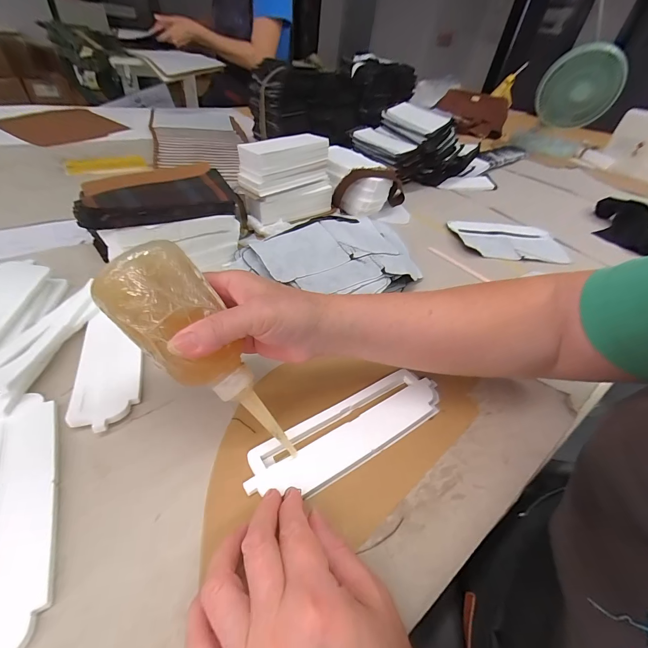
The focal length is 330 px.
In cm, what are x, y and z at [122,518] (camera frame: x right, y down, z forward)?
(-13.7, 13.2, 22.2)

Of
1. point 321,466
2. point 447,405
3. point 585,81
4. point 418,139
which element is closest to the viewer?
point 321,466

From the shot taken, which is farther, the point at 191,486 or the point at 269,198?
the point at 269,198

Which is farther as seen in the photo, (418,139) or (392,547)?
(418,139)

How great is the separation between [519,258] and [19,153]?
98.8 centimetres

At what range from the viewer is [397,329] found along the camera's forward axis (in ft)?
0.861

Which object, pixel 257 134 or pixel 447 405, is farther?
pixel 257 134

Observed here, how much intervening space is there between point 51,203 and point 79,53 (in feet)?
2.257

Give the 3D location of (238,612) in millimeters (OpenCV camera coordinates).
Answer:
(-42, 142, 162)

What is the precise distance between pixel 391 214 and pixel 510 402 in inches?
17.24

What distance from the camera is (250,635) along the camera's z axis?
155mm

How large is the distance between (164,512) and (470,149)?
36.78 inches

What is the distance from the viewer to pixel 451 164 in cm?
77.9

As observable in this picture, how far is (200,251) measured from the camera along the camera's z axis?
1.384ft

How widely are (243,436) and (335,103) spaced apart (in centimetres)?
83.2

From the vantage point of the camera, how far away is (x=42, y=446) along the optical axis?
0.813 feet

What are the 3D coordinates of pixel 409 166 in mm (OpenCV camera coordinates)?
(183, -337, 702)

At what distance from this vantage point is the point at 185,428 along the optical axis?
277 millimetres

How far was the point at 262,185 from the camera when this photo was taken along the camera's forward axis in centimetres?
50.3

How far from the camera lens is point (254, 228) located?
535mm

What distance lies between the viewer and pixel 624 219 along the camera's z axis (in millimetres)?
669

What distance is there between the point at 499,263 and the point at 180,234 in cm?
49.3

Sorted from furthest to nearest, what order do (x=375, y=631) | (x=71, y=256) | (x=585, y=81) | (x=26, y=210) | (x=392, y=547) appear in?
(x=585, y=81), (x=26, y=210), (x=71, y=256), (x=392, y=547), (x=375, y=631)
